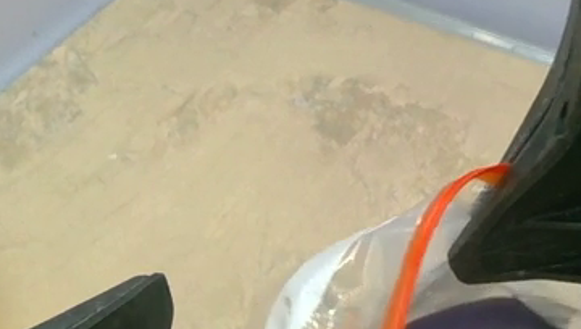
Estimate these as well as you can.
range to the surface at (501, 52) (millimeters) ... 681
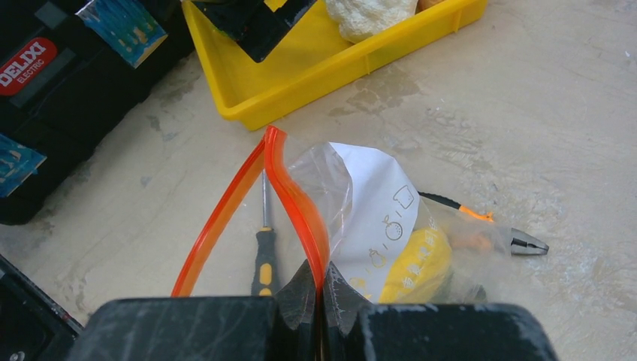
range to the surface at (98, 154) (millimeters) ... 479
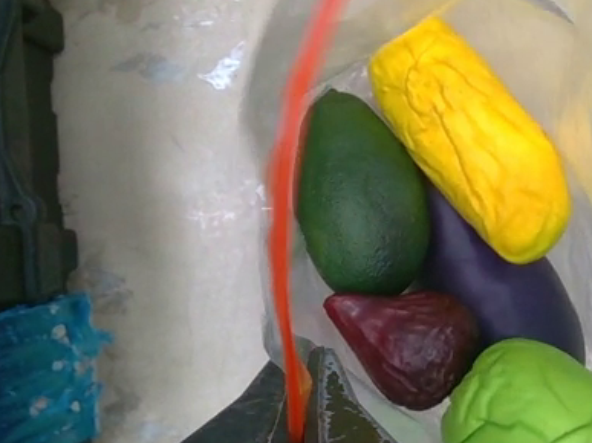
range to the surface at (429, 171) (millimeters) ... 282
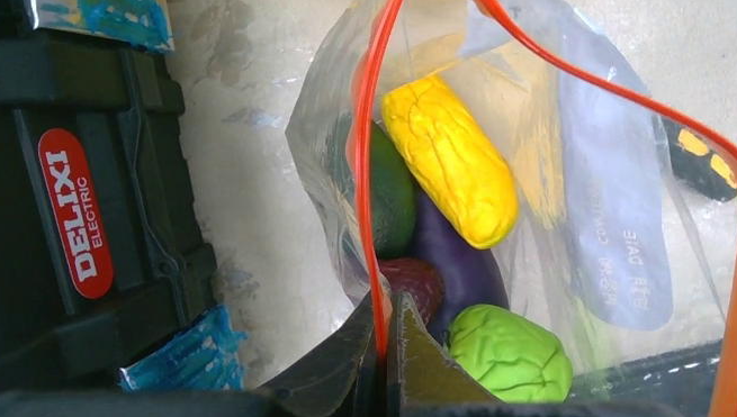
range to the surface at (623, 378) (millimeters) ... 356
